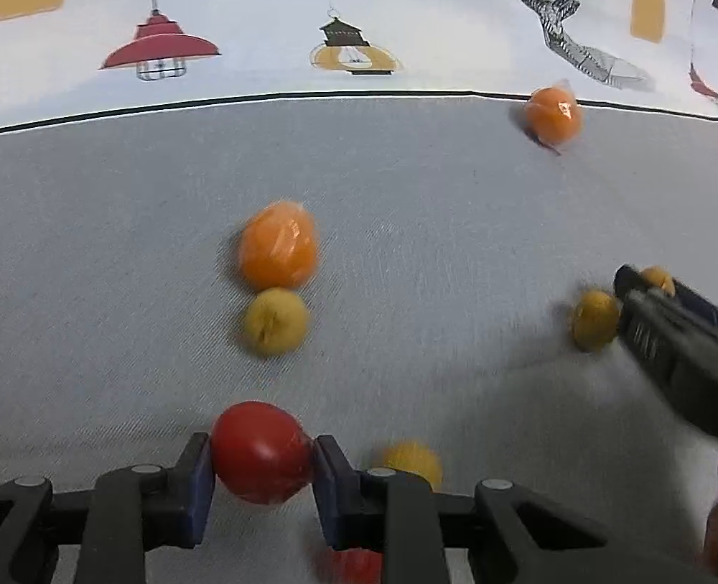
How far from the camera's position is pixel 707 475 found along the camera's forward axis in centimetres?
22.2

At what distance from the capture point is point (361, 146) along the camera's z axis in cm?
30.3

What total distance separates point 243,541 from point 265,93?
0.858ft

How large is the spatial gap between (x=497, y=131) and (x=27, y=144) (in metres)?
0.296

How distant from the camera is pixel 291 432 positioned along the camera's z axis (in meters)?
0.137

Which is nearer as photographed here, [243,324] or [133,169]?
[243,324]

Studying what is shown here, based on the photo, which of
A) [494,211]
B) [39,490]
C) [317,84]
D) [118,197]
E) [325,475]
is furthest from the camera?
[317,84]

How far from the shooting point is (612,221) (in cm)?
31.6

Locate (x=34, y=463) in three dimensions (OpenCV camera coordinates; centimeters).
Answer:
(-11.9, 6.4, 16.5)

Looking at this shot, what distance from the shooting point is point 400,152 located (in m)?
0.307

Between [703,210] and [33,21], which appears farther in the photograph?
[703,210]

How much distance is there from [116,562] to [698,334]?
0.205 metres

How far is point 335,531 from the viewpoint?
0.098 meters

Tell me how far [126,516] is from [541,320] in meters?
0.222

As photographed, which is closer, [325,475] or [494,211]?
[325,475]

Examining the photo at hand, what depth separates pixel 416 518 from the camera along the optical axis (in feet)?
0.278

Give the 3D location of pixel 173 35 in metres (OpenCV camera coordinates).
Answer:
(-0.124, -0.184, 0.331)

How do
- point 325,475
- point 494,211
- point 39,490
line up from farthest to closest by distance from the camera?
1. point 494,211
2. point 325,475
3. point 39,490

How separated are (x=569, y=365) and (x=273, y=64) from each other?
0.865 ft

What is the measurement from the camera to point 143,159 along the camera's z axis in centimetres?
26.6

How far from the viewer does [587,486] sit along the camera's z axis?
208mm

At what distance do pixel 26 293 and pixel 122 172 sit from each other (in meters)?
0.086

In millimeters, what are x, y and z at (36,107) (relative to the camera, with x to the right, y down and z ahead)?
(-197, -121, 277)
